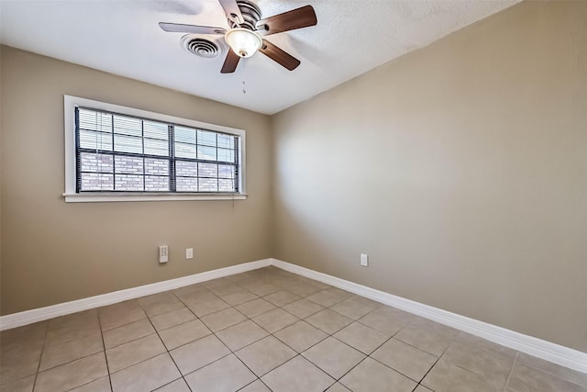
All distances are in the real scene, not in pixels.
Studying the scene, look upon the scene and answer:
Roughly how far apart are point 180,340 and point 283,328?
823 millimetres

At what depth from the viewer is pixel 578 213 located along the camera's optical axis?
156 centimetres

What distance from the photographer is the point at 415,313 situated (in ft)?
7.51

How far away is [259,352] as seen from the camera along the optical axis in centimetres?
176

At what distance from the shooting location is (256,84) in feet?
9.56

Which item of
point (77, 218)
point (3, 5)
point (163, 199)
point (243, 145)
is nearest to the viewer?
point (3, 5)

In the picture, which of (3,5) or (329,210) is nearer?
(3,5)

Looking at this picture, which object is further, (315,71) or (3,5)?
(315,71)

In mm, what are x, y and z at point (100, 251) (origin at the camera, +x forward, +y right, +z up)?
(2523, -1998, -569)

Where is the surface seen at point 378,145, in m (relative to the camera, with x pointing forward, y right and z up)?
(2.58, 0.90, 0.53)

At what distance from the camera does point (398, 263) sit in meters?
2.43

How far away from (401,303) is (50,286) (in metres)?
3.34

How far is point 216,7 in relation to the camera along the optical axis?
1.74 metres

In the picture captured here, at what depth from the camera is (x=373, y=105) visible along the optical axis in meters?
2.62

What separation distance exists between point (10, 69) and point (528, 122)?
165 inches

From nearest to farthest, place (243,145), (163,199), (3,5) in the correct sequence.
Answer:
(3,5), (163,199), (243,145)

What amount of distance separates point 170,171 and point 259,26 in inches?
82.1

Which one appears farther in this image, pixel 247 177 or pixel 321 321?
pixel 247 177

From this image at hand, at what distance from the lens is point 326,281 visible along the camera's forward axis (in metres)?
3.09

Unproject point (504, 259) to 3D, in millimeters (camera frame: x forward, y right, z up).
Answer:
(1831, 1587, -475)

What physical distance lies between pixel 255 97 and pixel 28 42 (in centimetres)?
212

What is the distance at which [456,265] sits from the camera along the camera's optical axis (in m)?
2.07

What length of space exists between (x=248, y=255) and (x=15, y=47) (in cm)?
322
